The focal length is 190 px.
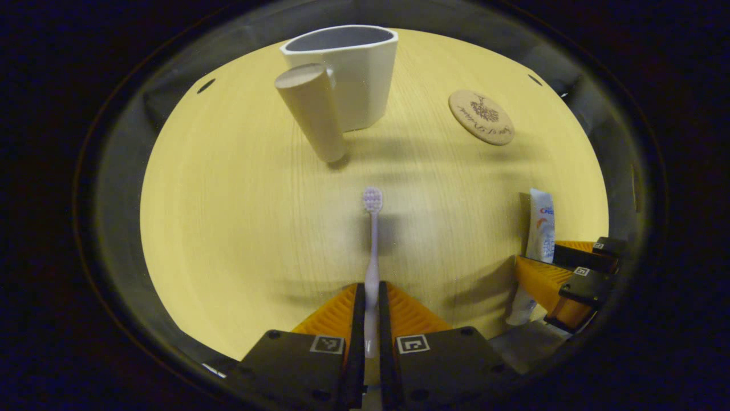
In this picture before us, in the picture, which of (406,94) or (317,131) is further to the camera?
(406,94)

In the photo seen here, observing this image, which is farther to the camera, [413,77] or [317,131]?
[413,77]

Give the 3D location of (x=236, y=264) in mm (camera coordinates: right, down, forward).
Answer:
(-127, 61, 141)

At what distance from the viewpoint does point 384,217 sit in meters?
0.146

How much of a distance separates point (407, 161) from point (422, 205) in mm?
46

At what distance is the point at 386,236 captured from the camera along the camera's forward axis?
0.144 m

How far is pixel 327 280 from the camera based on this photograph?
139 millimetres

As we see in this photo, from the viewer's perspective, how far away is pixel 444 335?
2.40 inches

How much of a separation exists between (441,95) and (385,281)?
234 millimetres

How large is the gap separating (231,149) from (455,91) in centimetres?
28.4

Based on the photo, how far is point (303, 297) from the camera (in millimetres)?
137

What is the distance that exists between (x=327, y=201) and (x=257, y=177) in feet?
0.254

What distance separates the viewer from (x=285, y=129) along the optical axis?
0.518 ft

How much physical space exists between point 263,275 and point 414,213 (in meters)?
0.149

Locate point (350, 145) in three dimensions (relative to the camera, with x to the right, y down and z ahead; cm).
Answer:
(-1.3, -6.5, 15.5)

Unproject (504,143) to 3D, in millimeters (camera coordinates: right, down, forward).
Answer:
(163, -88, 153)

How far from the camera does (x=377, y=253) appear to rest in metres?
0.142

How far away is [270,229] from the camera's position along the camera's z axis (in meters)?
0.145

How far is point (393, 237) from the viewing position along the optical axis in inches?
5.66

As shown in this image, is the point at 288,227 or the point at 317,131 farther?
the point at 288,227

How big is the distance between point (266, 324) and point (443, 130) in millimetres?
290
